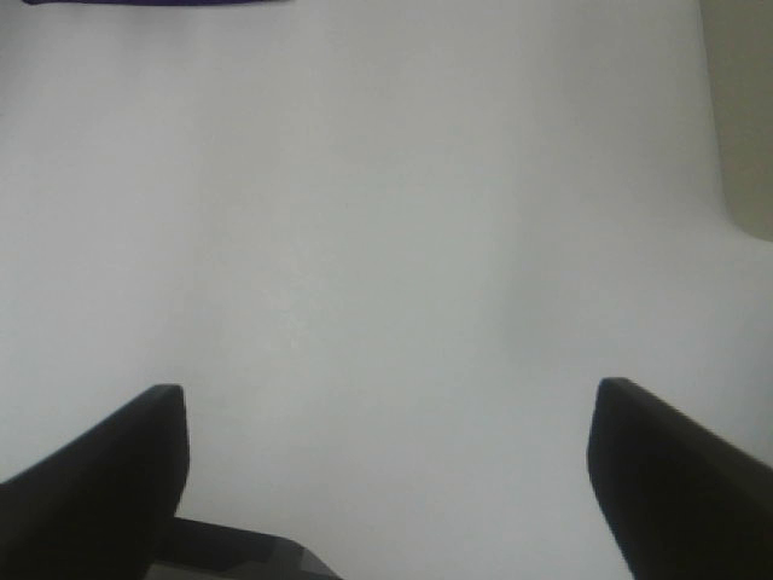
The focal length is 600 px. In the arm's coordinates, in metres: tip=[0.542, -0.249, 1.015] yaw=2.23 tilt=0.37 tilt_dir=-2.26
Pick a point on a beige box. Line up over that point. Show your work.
Beige box: pixel (744, 109)
Spot straight below the gripper: (411, 314)
Gap right in the image ≈ 0.186 m
Gap up in the image ≈ 0.121 m
Image right, in the arm's axes = (cos(yaw), sin(yaw)) = (cos(2.23), sin(2.23)) = (-0.612, 0.790)
Image up, in the arm's axes = (-sin(yaw), cos(yaw)) = (-0.790, -0.612)
Move = gap right × image right + gap up × image up = 0.186 × (-0.612, 0.790) + 0.121 × (-0.790, -0.612) = (-0.209, 0.073) m
Target = tip + move = (0.542, -0.249) + (-0.209, 0.073) = (0.333, -0.176) m
Distance to move = √((-0.209)² + 0.073²) = 0.221 m
Lined up already (within 0.02 m)? 0.221 ≥ 0.02, so no
